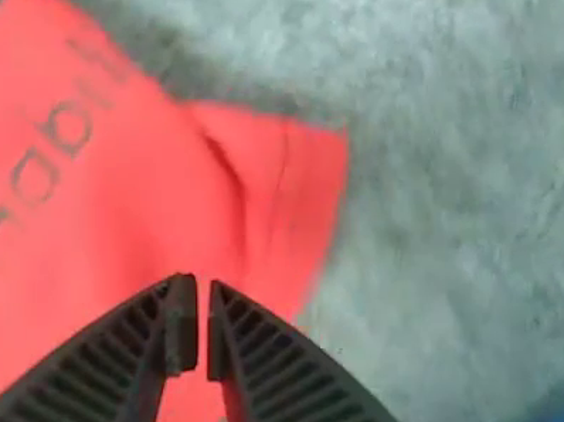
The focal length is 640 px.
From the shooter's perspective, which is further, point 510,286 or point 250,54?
point 510,286

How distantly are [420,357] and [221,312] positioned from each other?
0.10m

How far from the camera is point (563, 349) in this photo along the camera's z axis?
0.711 ft

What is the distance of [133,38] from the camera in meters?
0.17

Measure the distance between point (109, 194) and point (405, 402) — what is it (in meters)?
0.12

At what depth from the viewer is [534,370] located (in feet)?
0.71

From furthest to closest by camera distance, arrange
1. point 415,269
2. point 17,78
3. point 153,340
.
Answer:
point 415,269 > point 17,78 > point 153,340

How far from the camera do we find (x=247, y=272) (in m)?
0.19

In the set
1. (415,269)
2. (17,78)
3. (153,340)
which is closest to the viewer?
(153,340)

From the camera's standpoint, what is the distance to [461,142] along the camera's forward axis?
194 mm

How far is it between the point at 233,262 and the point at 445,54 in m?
0.09

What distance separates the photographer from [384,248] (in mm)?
198

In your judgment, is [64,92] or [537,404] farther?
[537,404]

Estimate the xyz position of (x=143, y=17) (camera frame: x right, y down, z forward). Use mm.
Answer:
(-38, -53, 172)

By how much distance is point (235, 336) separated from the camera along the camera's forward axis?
0.383ft

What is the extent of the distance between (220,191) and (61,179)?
44 mm

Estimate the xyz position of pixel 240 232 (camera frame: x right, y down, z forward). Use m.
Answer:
(-0.012, 0.006, 0.186)

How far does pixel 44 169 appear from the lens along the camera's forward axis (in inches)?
6.84

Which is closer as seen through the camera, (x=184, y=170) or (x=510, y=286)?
(x=184, y=170)

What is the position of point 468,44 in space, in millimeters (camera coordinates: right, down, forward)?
(54, -48, 188)

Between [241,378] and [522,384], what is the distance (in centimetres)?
14.4

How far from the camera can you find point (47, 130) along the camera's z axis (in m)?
0.17

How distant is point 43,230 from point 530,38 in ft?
0.50
